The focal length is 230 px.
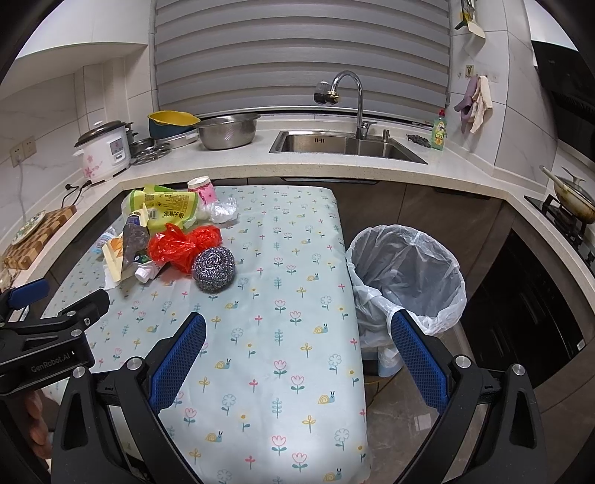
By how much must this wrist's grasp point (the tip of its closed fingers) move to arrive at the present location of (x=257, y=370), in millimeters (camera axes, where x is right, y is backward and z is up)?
(-51, -123, -110)

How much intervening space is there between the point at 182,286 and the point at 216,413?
22.4 centimetres

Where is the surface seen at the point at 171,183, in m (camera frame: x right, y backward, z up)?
(-0.416, -0.651, 0.219)

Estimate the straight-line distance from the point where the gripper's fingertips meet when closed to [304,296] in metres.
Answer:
0.217

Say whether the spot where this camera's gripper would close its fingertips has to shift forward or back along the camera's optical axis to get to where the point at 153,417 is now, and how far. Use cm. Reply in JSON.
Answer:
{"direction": "back", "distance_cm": 8.5}

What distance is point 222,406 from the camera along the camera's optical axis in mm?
212

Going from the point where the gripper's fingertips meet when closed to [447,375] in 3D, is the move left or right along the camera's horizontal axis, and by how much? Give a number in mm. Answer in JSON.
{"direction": "right", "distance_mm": 52}

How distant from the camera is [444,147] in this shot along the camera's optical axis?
1.035 m

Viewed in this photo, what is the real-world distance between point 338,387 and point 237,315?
0.561ft

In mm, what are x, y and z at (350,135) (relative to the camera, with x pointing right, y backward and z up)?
(253, -1027, 568)

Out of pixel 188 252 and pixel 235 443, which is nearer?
pixel 235 443

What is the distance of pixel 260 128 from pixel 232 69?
0.380 metres

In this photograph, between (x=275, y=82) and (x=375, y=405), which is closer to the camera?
(x=375, y=405)

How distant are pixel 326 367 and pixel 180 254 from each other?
0.275 metres

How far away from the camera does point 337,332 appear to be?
0.966 ft

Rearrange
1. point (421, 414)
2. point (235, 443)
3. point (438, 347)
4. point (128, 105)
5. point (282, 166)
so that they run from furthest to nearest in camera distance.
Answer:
1. point (128, 105)
2. point (421, 414)
3. point (282, 166)
4. point (235, 443)
5. point (438, 347)

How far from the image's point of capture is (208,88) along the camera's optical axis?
3.071ft

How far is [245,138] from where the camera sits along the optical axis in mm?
793

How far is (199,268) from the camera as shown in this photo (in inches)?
13.64

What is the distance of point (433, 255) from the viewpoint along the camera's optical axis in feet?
1.470

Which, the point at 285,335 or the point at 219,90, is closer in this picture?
the point at 285,335

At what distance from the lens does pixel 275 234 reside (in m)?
0.470

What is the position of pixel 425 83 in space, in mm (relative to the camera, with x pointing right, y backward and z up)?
(700, -878, 917)

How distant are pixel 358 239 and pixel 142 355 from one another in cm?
42.9

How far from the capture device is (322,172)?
0.641 meters

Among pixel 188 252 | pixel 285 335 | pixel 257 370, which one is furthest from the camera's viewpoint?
pixel 188 252

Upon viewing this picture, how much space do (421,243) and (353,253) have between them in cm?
17.4
